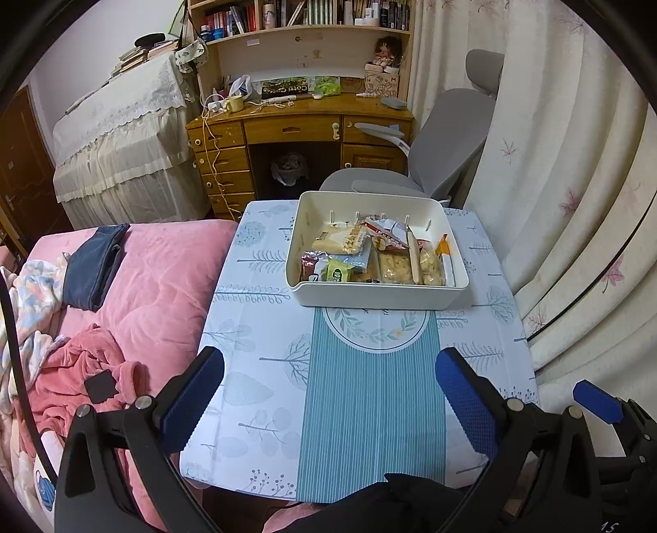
Q: Which has the larger depth value, the grey office chair located at [444, 156] or the wooden desk located at [299, 135]? Tell me briefly.
A: the wooden desk
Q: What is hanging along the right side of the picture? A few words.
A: A pale leaf-patterned curtain
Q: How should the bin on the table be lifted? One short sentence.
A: Grip it by opposite sides and keep it level so the packets don't spill.
Q: Compute the norm of the vector from the pink quilt located at [143, 295] to point [371, 144]. [cm] Roughly is fine. Tell me briefly.
A: It's about 116 cm.
Q: From the camera's viewpoint, is the patterned cloth located at [369, 369] closer in than the pink quilt located at [143, 295]? True or false?
A: True
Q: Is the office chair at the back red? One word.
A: Grey
